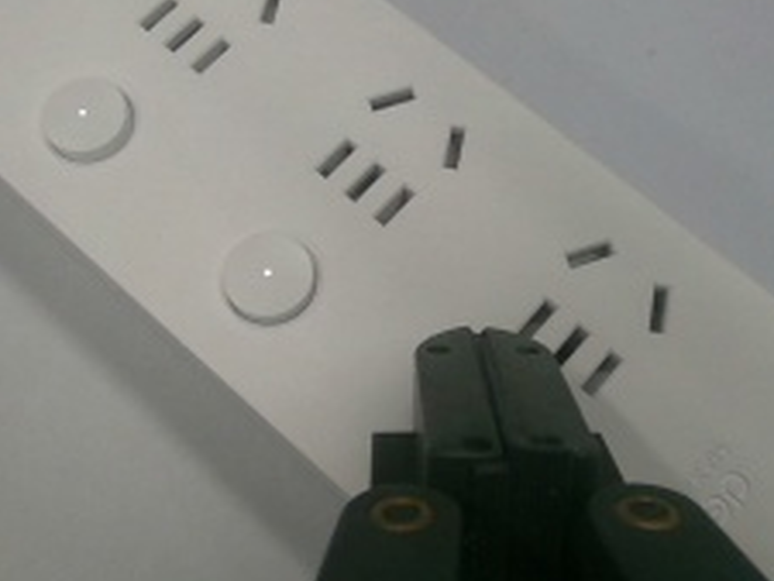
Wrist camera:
The true width of the round button at (270, 276) is 0.014 meters.
